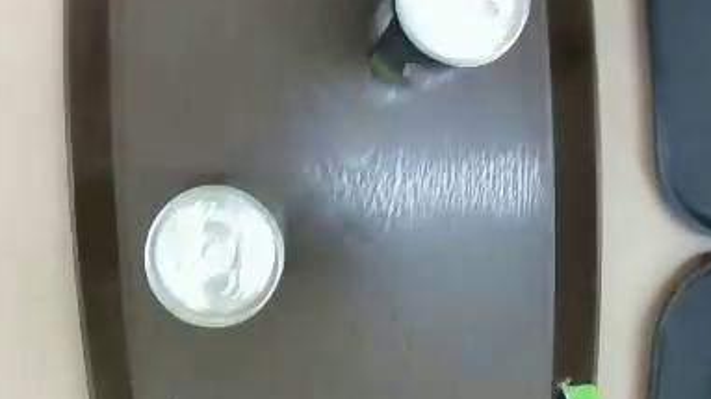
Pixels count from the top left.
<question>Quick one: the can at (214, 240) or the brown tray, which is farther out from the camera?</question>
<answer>brown tray</answer>
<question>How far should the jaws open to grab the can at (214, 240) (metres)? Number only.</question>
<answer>0.053</answer>
